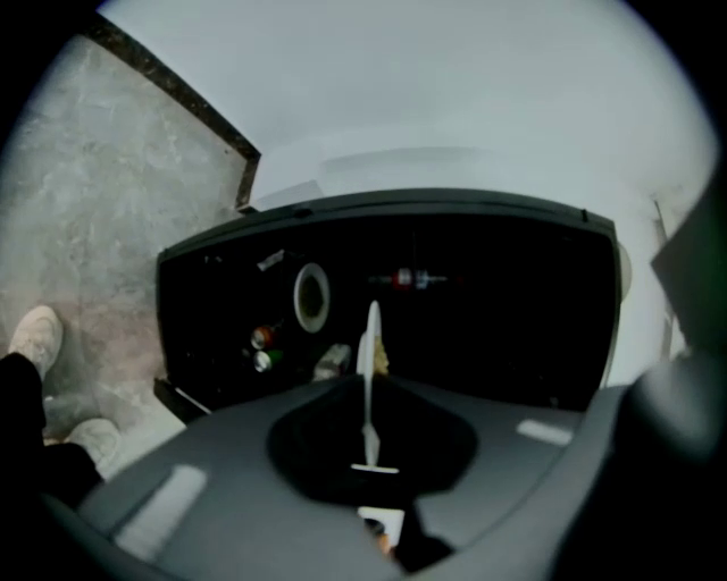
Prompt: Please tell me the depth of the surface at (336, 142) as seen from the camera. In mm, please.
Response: 527mm.

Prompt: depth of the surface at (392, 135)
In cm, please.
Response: 48.9cm.

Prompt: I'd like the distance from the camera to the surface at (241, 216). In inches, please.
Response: 24.8in.

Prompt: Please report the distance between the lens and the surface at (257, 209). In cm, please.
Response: 63.0cm.

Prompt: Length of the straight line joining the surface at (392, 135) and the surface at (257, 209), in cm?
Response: 61.7cm.

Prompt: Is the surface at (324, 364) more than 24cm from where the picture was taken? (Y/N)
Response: Y.

